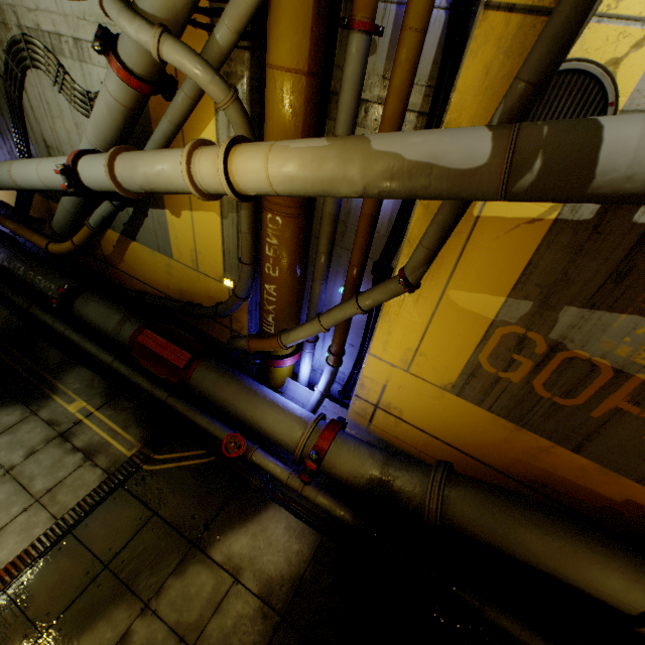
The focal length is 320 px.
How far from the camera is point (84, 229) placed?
20.1 ft

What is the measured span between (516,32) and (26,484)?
313 inches

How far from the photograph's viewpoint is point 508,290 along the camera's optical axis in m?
3.66

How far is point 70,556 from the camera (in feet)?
13.8

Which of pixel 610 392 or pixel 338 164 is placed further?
pixel 610 392

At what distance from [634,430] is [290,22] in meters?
5.79

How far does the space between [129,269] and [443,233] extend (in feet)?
23.3

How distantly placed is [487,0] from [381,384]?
4.58m

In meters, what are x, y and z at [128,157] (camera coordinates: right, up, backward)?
(-2.39, 2.03, -3.97)

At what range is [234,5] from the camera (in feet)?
10.5

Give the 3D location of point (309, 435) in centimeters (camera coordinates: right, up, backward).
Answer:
(-20, -184, -523)

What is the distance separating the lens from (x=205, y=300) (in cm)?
664

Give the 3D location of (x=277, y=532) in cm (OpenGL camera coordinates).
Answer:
(-66, -311, -477)

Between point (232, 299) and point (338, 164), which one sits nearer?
point (338, 164)

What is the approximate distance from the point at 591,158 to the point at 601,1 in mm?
1180

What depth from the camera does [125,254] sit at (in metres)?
7.25

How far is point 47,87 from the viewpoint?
18.8ft

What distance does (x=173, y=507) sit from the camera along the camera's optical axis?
483 centimetres

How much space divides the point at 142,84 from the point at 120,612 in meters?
6.39

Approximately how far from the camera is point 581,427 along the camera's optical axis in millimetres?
4051

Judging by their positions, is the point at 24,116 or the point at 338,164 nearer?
the point at 338,164

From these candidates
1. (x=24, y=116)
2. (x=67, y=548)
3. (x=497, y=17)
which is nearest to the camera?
(x=497, y=17)

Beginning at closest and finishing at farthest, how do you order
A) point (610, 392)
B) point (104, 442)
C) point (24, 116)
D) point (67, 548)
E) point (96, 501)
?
point (610, 392)
point (67, 548)
point (96, 501)
point (104, 442)
point (24, 116)
